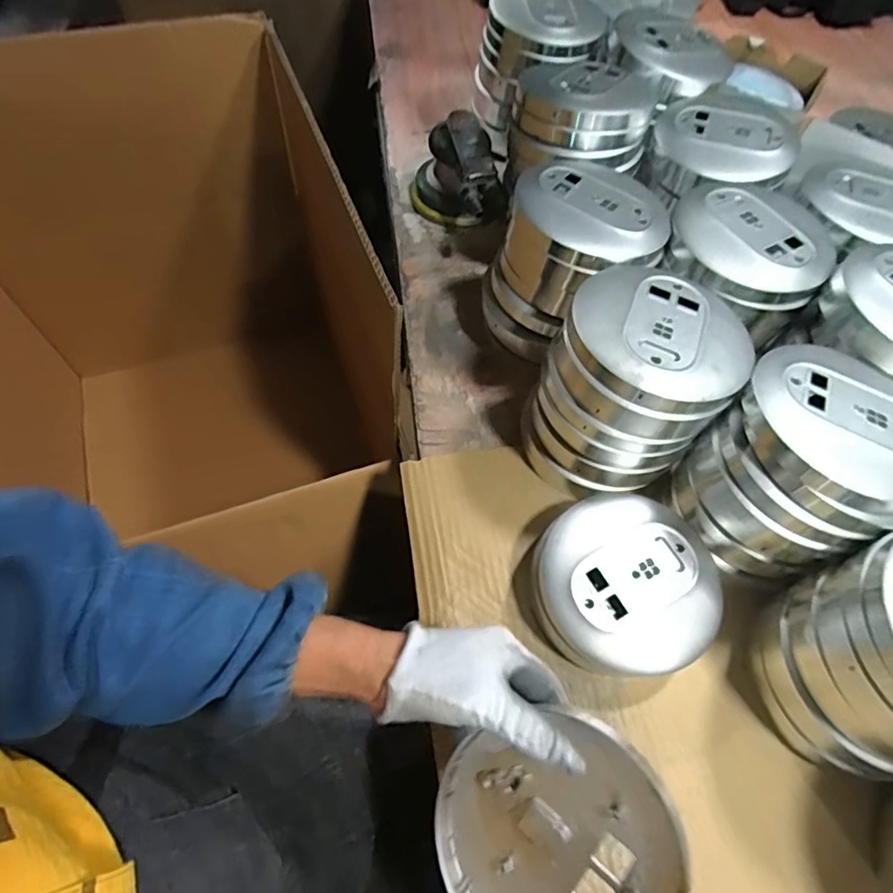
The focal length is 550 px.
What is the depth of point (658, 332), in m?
0.397
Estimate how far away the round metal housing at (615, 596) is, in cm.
43.5
